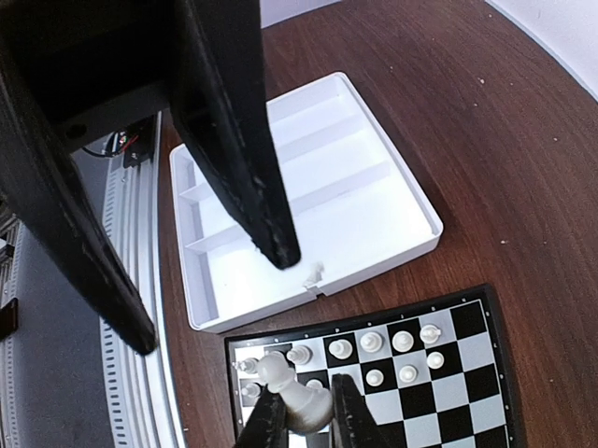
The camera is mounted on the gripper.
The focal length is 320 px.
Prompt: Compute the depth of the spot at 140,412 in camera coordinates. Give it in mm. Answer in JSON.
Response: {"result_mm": 320}

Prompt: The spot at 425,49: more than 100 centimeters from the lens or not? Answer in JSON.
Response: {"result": false}

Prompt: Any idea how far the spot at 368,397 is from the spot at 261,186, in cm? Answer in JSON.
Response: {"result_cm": 26.4}

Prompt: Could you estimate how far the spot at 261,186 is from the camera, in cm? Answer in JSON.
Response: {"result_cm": 7.0}

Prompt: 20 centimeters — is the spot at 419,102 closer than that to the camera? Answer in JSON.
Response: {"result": false}

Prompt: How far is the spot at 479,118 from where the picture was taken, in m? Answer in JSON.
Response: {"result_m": 0.364}

